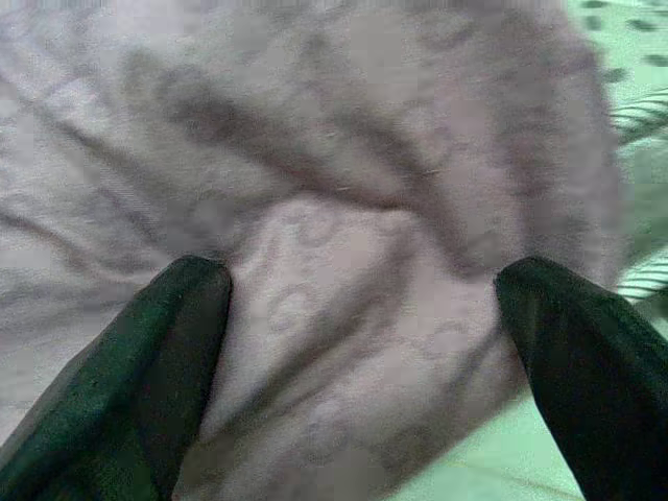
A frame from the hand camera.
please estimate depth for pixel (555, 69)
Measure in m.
Depth: 0.092 m.
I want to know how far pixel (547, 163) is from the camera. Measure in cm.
9.7 cm, roughly.
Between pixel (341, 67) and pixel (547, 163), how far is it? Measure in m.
approx 0.052 m
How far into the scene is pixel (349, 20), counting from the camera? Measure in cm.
I'd say 8.1 cm.
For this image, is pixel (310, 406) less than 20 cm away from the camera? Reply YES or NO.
YES
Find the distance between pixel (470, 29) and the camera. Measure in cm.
Looks like 8.7 cm.
